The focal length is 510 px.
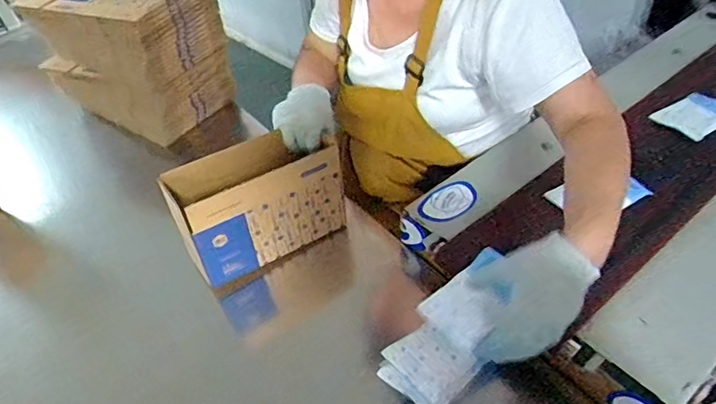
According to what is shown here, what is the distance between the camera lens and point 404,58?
0.80 meters

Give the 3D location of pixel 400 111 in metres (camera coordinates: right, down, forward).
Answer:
(0.071, -0.150, 0.860)

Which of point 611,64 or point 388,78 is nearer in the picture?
point 388,78

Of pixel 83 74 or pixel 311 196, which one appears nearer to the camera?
pixel 311 196

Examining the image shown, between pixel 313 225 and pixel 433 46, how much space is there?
331 mm

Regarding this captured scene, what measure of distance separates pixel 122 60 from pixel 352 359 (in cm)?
71.0

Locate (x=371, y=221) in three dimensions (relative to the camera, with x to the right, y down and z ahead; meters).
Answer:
(0.024, 0.033, 0.880)

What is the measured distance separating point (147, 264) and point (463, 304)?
616 millimetres

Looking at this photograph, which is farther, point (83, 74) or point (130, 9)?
point (83, 74)

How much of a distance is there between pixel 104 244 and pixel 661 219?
960 millimetres

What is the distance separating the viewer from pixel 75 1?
0.98m

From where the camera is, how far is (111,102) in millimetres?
1102

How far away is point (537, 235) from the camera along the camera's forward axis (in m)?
0.68

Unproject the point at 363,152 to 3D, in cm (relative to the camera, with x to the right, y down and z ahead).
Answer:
(1.1, -9.5, 98.4)

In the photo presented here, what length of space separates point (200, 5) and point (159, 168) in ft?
1.10

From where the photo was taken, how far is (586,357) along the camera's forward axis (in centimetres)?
60.3

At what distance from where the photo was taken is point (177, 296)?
0.96 metres

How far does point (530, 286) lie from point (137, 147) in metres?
0.86

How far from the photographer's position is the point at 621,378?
58.7 centimetres

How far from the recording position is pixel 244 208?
73.2 centimetres

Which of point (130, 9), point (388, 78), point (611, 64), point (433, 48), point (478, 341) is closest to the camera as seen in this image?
point (478, 341)

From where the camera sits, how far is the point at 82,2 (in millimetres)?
968

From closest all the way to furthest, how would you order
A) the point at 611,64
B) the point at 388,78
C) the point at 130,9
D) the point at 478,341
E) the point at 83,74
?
the point at 478,341 < the point at 388,78 < the point at 130,9 < the point at 83,74 < the point at 611,64
